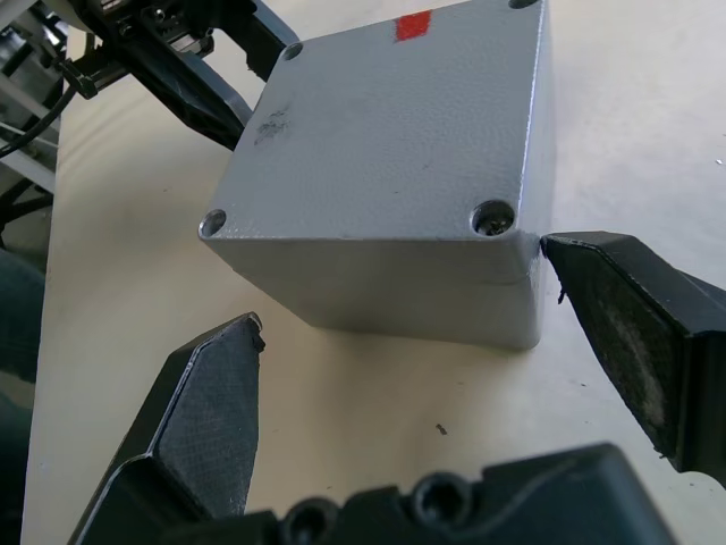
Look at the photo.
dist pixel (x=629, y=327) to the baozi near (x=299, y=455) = Can't see any baozi.
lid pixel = (x=386, y=135)
